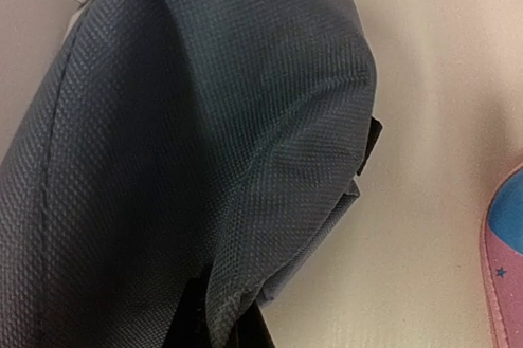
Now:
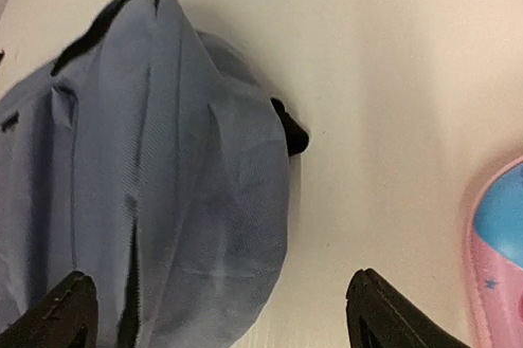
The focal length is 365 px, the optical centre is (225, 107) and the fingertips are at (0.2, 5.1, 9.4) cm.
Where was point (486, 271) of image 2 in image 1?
[496, 261]
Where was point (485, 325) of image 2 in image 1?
[497, 310]
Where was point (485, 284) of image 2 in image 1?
[496, 272]
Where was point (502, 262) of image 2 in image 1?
[511, 253]
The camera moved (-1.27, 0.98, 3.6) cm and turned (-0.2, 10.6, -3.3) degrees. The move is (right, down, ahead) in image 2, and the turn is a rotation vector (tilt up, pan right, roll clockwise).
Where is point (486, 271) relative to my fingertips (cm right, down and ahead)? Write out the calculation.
Same point in image 1: (496, 261)
Lens distortion: significant, but it mostly cancels in the depth
Corrected for the turn = (496, 261) rotated by (0.2, -10.6, 3.3) degrees = (395, 255)
Disparity in x = 395 − 486 = -91 px
Pixels from centre = 395 − 225 = 170 px
Depth = (focal length × move right − pixels from centre × move ahead) / disparity = (365 × (-1.27) − 170 × 3.6) / (-91) = (-463.55 − 612) / (-91) = -1075.55 / (-91) = 11.8 cm
Right of the camera ≈ 11.2 cm
Down from the camera ≈ 7.0 cm
From the fingertips = (right, down, depth) − fingertips = (11.2, 7.0, 11.8) − (0.2, 5.1, 9.4) = (11.0, 1.9, 2.4) cm
Between the fingers? no
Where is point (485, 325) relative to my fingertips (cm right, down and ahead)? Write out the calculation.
Same point in image 1: (497, 310)
Lens distortion: significant, but it mostly cancels in the depth
Corrected for the turn = (497, 310) rotated by (0.2, -10.6, 3.3) degrees = (393, 299)
Disparity in x = 393 − 485 = -92 px
Pixels from centre = 393 − 225 = 168 px
Depth = (focal length × move right − pixels from centre × move ahead) / disparity = (365 × (-1.27) − 168 × 3.6) / (-92) = (-463.55 − 604.8) / (-92) = -1068.35 / (-92) = 11.6 cm
Right of the camera ≈ 11.8 cm
Down from the camera ≈ 9.9 cm
From the fingertips = (right, down, depth) − fingertips = (11.8, 9.9, 11.6) − (0.2, 5.1, 9.4) = (11.6, 4.8, 2.2) cm
Between the fingers? no
